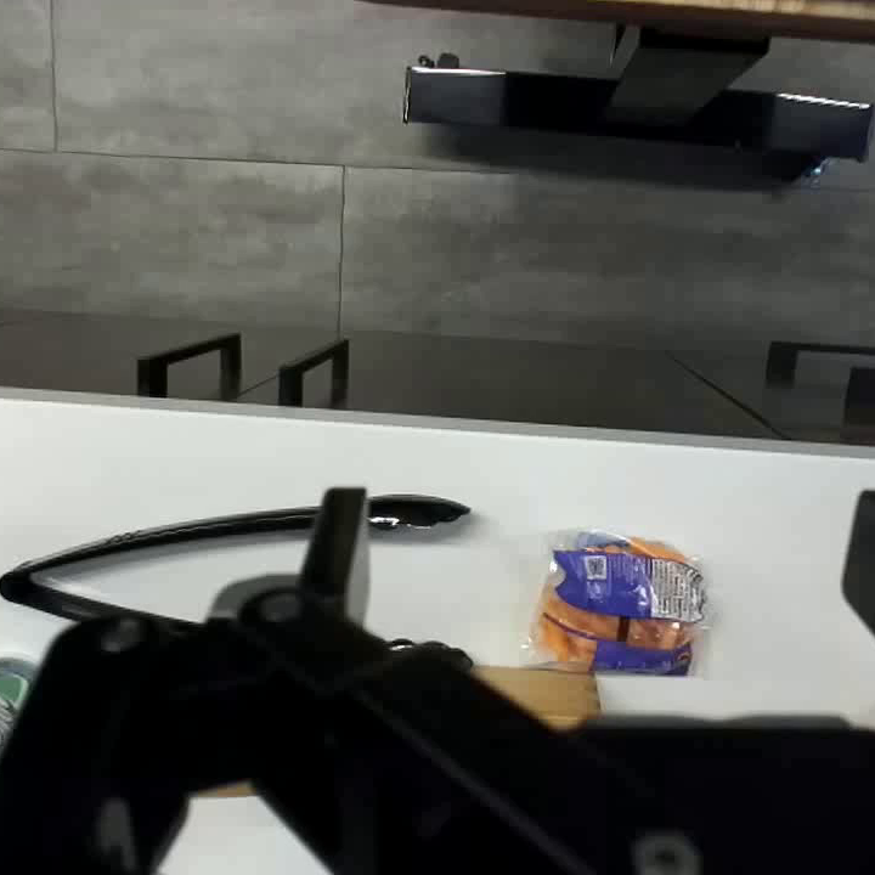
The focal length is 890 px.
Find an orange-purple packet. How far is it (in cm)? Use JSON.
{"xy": [622, 605], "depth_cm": 54.3}
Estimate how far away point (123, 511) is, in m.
0.577
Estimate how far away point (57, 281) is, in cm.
193.8
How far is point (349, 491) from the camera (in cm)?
15.6
